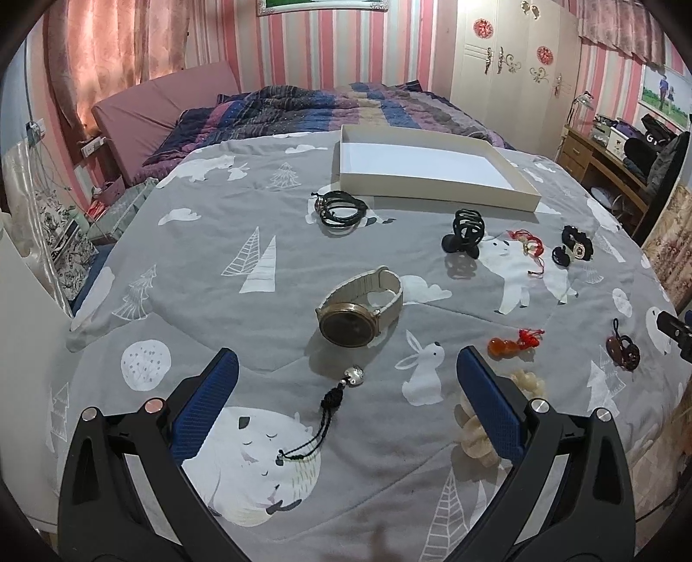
Depth comparison between the point at 462,245 and the point at 429,73: which is farther?
Of the pair the point at 462,245 and the point at 429,73, the one farther out is the point at 429,73.
Is the point at 415,285 further away from the camera than the point at 433,192? True or false?
false
Given the point at 160,327 and the point at 244,261, return the one closer to the camera.
Looking at the point at 160,327 and the point at 244,261, the camera sits closer to the point at 160,327.
Depth to the point at 325,62, please. (Unit: m)
The point at 325,62 is at a depth of 2.196 m.
how far between the point at 429,73 and the point at 462,245
(Unit: m)
As the crow flies, the point at 429,73 to the point at 462,245 is 3.084 m.
